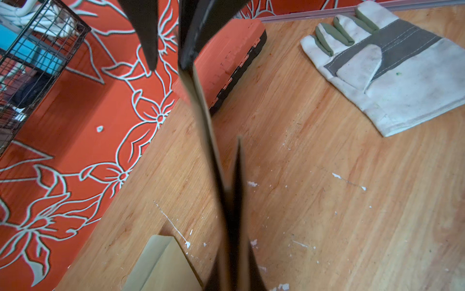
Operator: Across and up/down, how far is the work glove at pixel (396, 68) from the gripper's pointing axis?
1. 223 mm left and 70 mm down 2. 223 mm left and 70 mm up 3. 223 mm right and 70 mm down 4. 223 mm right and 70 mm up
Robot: 4
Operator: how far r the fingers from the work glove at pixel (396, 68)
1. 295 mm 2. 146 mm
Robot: 1
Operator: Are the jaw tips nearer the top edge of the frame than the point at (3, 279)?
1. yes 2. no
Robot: 1
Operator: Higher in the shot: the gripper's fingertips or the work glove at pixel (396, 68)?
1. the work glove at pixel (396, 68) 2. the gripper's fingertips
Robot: 1
